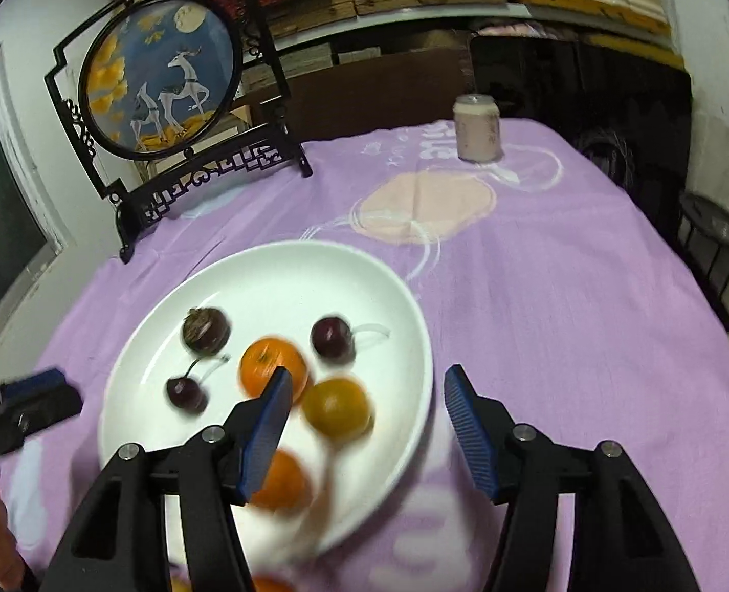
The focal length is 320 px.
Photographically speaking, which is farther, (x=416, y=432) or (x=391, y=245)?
(x=391, y=245)

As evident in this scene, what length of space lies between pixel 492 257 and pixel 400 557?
0.225 m

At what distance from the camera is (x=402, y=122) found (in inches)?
39.68

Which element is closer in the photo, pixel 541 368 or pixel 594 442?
pixel 594 442

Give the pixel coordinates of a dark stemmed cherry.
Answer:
(186, 393)

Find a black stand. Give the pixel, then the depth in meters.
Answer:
(166,76), 0.344 meters

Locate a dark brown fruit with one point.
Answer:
[205, 330]

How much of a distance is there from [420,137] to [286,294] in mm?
400

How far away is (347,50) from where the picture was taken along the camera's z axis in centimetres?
90.7

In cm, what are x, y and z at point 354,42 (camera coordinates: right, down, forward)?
(-4.3, -93.1, 88.3)

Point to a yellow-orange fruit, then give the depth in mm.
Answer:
[336, 406], 147 mm

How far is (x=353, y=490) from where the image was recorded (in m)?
0.139

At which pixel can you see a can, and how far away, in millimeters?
[477,127], 352 millimeters

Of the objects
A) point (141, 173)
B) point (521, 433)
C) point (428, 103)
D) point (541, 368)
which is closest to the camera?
point (521, 433)

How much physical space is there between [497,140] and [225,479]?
17.89 inches

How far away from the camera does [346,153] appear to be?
0.513m

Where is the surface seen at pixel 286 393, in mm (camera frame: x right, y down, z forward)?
(-29, 37, 111)

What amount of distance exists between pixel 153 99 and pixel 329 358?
521 millimetres

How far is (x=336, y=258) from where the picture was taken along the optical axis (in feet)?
0.811

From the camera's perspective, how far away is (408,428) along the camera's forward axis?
138mm

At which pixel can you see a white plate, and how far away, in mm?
(323, 264), 254 mm

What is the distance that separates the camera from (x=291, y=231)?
0.353m

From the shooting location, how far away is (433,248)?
27.0 cm
